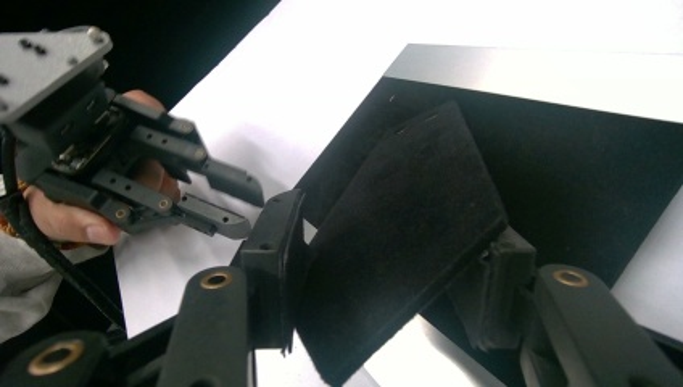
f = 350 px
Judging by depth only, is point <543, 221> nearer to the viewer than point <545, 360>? No.
